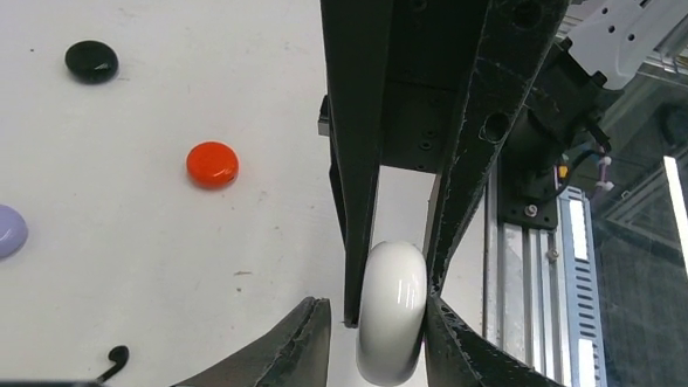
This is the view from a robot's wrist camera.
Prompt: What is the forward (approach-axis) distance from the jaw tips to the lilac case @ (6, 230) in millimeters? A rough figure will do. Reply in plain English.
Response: 170 mm forward.

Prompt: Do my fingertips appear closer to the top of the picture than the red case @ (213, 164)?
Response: No.

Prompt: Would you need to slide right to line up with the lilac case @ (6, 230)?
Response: no

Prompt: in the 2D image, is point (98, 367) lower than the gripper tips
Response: Yes.

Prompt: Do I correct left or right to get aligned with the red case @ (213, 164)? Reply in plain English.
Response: Confirmed: left.

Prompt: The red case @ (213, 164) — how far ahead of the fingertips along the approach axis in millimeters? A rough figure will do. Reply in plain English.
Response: Estimated 268 mm.

